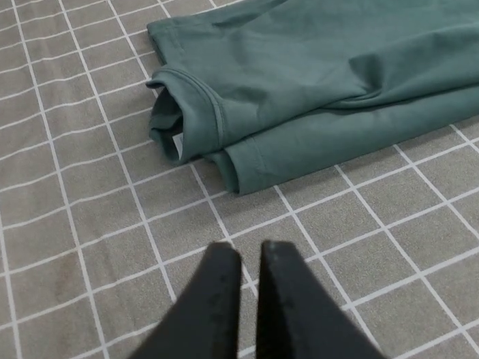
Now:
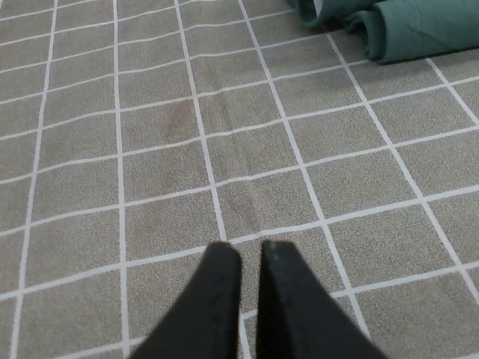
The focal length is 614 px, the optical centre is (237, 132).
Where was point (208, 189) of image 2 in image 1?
[100, 350]
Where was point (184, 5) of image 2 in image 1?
[58, 139]
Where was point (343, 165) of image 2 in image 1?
hidden
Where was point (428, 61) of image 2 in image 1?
[275, 189]
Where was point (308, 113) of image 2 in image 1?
[181, 255]
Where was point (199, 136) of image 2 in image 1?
[86, 292]
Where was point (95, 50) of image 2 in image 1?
out of view
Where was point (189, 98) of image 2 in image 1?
[74, 250]
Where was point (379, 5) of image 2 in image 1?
[229, 151]
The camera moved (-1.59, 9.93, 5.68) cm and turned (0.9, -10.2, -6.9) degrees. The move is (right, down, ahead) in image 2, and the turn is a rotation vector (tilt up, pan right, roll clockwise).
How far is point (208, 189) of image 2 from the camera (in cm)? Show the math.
Same point in image 1: (100, 350)
Lens distortion: small
Without the rotation = (100, 350) rotated by (-0.9, 10.2, 6.9) degrees = (186, 344)
Parallax in y = 344 - 189 = 155 px
Pixels from centre = 344 - 132 = 212 px
Depth = (focal length × move down - pixels from centre × move ahead) / parallax = (614 × 9.93 - 212 × 5.68) / 155 = (6097.02 - 1204.16) / 155 = 4892.86 / 155 = 31.6 cm
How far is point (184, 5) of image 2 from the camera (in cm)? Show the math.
Same point in image 1: (58, 139)
Lens distortion: small
Without the rotation = (58, 139) rotated by (-0.9, 10.2, 6.9) degrees = (172, 134)
Parallax in y = 134 - 5 = 129 px
Pixels from centre = 134 - 132 = 2 px
Depth = (focal length × move down - pixels from centre × move ahead) / parallax = (614 × 9.93 - 2 × 5.68) / 129 = (6097.02 - 11.36) / 129 = 6085.66 / 129 = 47.2 cm
